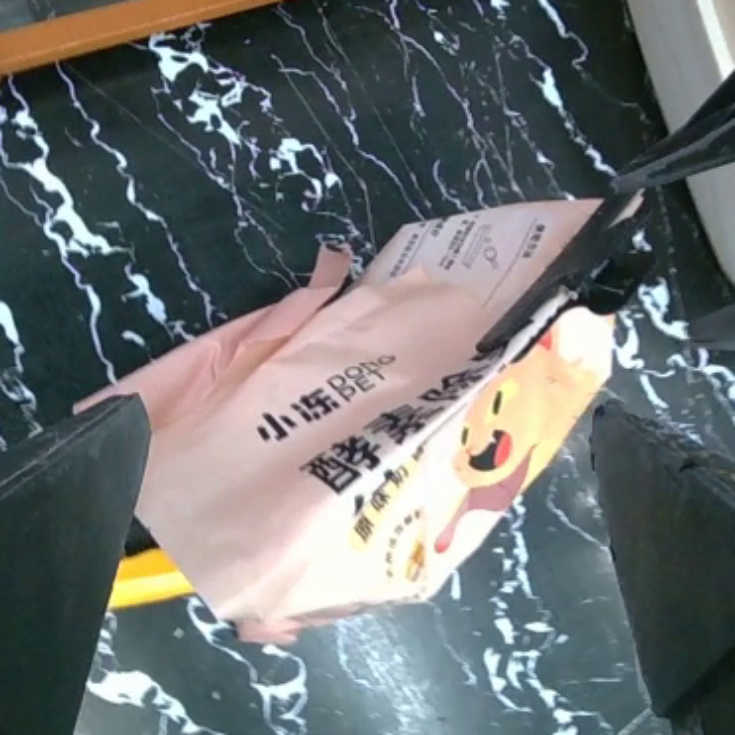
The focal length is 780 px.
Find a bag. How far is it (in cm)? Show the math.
Pixel: (345, 442)
Endpoints: (170, 556), (572, 297)
Size in the image = √((572 − 170)² + (556 − 297)²) = 478 px
Physical size ≈ 16.6 cm
Distance = focal length × physical size / size in the image = 780 × 16.6 / 478 = 27.1 cm
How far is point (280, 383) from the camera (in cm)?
29.9
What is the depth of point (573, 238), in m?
0.30
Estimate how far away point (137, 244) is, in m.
0.42
